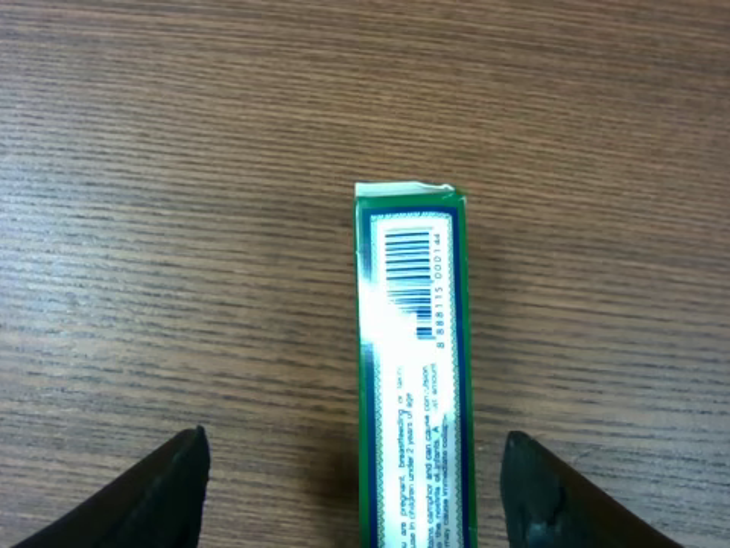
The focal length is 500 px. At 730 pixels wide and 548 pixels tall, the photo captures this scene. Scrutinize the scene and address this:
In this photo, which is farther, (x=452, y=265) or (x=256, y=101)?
(x=256, y=101)

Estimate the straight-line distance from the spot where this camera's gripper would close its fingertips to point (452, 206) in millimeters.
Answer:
52

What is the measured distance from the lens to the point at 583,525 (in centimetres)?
6.3

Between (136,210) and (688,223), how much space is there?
6.29 inches

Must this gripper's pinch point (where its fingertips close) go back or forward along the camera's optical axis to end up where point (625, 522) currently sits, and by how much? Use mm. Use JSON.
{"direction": "back", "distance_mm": 34}

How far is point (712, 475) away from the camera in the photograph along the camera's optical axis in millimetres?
134

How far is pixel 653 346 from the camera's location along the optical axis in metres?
0.139

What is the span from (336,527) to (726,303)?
0.411 ft

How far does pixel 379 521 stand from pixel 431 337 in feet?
0.117

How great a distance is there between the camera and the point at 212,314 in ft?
0.442

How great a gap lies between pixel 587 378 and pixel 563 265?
0.032m

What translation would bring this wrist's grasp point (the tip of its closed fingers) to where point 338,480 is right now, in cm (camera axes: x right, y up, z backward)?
(-0.5, -2.0, -3.4)

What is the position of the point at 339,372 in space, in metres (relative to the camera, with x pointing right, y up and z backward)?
(-0.007, -0.027, -0.134)

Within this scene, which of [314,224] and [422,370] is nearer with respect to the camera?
[422,370]

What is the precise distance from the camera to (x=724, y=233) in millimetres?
145

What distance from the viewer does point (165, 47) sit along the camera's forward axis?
147 millimetres

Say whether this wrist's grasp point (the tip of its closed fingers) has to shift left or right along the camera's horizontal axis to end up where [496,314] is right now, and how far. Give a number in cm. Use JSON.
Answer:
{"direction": "right", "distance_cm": 3.9}

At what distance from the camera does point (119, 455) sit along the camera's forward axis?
12.8 cm

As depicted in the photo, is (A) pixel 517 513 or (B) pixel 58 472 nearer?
(A) pixel 517 513

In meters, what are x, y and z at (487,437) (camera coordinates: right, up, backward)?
(0.033, -0.044, -0.133)

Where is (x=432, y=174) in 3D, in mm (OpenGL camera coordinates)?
(20, 29, -144)

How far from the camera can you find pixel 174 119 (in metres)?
0.143

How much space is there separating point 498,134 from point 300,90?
0.198 feet

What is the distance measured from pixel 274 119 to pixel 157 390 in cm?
8.3

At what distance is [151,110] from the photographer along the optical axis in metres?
0.143
